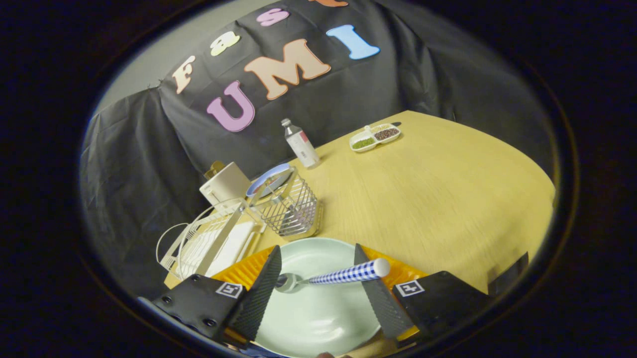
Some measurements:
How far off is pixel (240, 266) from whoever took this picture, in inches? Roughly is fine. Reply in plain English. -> 4 in, roughly.
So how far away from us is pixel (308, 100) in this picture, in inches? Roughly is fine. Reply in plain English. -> About 27 in.
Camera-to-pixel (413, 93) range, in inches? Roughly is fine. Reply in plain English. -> The camera is 22 in from pixel (413, 93).
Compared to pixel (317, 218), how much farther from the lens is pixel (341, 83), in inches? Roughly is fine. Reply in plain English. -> It's 13 in farther away.
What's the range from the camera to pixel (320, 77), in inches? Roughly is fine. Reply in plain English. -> Around 24 in.
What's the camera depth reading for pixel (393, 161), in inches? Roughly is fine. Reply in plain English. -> Roughly 13 in from the viewpoint.
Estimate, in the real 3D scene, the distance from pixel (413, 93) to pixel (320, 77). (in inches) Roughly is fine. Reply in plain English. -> Somewhere around 18 in.
